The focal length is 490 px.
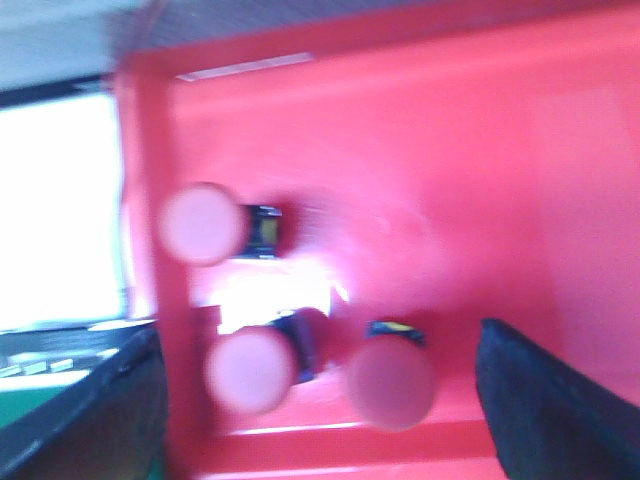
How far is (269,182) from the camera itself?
0.917ft

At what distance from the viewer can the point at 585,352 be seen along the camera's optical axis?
10.17 inches

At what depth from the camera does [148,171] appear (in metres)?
0.278

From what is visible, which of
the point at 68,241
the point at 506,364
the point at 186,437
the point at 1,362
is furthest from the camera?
the point at 68,241

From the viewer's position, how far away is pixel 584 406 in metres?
0.077

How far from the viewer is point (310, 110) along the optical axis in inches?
10.96

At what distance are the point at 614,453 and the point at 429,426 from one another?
0.216 metres

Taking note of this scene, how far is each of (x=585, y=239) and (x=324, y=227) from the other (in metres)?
0.140

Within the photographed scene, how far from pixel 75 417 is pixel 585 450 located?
0.078m

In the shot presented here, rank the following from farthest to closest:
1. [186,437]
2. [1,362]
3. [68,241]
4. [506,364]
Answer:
[68,241] → [186,437] → [1,362] → [506,364]

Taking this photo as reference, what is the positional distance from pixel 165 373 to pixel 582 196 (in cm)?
23.8

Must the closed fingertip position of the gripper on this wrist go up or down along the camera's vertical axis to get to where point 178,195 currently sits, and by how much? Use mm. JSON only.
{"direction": "up", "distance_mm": 47}

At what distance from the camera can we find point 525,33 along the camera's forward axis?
0.899 feet

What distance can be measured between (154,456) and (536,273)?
218 mm

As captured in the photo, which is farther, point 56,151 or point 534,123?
point 56,151

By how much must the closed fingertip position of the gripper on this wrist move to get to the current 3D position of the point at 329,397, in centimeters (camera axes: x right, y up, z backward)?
(0.3, -6.2, -15.8)

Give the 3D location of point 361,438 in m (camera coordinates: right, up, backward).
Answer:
(0.020, -0.113, -0.266)

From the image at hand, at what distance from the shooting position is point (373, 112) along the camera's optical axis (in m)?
0.275

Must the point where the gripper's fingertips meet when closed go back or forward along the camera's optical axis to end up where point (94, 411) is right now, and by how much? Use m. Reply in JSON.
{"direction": "back", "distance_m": 0.036}

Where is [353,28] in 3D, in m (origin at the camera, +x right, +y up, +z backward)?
(0.015, 0.105, -0.256)

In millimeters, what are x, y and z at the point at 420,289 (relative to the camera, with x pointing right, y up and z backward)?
(53, -33, -268)

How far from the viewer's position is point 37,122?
307mm

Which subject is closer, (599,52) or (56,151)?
(599,52)

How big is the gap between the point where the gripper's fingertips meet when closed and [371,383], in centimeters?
8.0

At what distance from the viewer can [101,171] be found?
0.985 ft

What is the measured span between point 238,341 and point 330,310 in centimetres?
8.0
